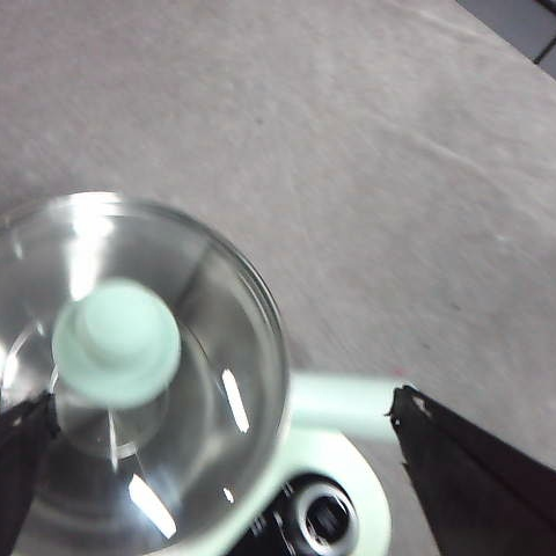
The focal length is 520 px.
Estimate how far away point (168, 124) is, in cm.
47.5
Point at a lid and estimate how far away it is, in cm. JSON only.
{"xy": [104, 300], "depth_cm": 19.2}
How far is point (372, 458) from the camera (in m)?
0.380
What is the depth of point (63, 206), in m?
0.248
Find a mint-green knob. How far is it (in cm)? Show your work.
Position in the image: (115, 338)
Endpoints: (64, 380), (171, 313)
Size in pixels = sqrt((171 - 64)^2 + (380 - 313)^2) = 126 px
Physical size: about 4.7 cm
Depth = focal length * physical size / size in pixels = 520 * 4.7 / 126 = 19.4 cm
